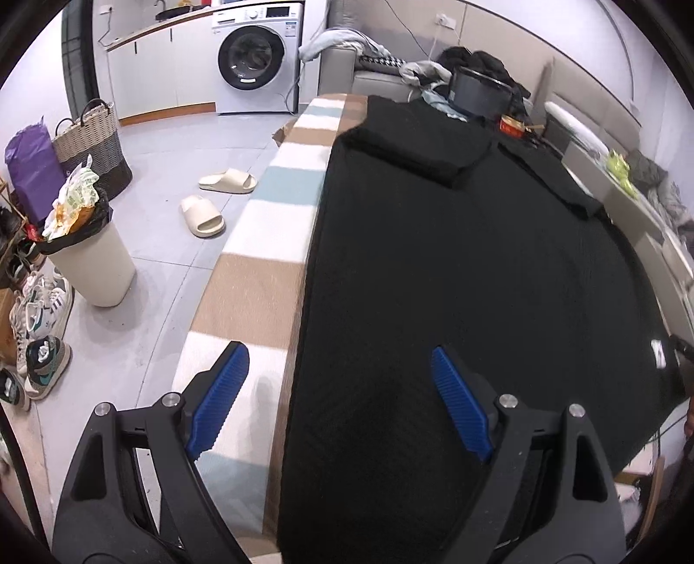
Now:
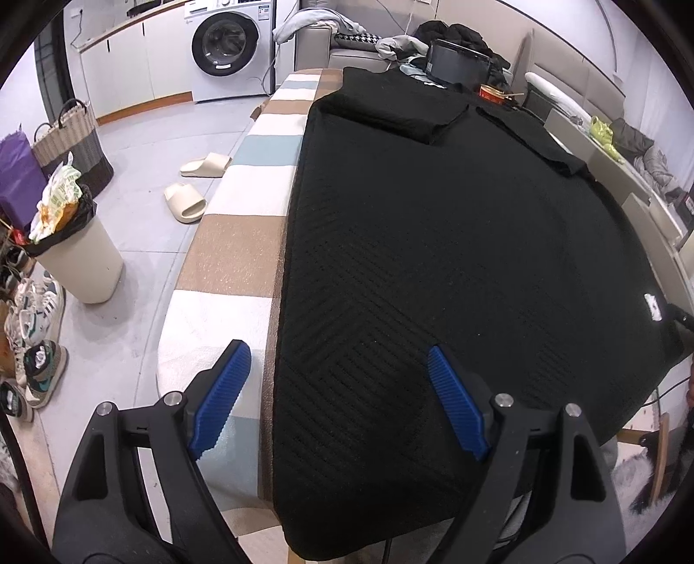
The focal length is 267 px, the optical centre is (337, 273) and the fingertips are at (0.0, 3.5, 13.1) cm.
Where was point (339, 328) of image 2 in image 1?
[352, 379]
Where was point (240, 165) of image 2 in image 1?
[262, 199]
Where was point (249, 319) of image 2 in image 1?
[265, 363]
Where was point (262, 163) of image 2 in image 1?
[284, 199]
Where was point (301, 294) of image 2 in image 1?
[318, 340]
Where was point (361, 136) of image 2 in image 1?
[383, 175]
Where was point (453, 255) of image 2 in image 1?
[467, 307]
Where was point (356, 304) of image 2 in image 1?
[370, 354]
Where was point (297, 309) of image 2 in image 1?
[314, 357]
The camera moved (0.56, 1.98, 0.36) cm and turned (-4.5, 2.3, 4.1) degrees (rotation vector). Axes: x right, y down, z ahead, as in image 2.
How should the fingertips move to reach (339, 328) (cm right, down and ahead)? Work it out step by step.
Same point in image 1: (352, 379)
Lens distortion: too large to triangulate
Depth by eye ≈ 13.9 cm
Right of the camera = (x − centre x) × depth / focal length = (339 − 337) × 13.9 / 267 = 0.1 cm
Down from the camera = (y − centre y) × depth / focal length = (328 − 273) × 13.9 / 267 = 2.9 cm
Offset = (right, down, depth) − fingertips = (0.1, 2.9, 13.9) − (0.0, 3.5, 13.1) = (0.1, -0.6, 0.8) cm
If I closed now, would that point be between the fingertips? maybe
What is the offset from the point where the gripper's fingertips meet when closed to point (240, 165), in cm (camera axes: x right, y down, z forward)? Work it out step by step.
Same point in image 1: (262, 199)
Lens distortion: too large to triangulate
Depth by eye ≈ 24.8 cm
Right of the camera ≈ -10.1 cm
Down from the camera ≈ -11.3 cm
Offset = (right, down, depth) − fingertips = (-10.1, -11.3, 24.8) − (0.0, 3.5, 13.1) = (-10.1, -14.8, 11.7) cm
If I closed now, would that point be between the fingertips? no
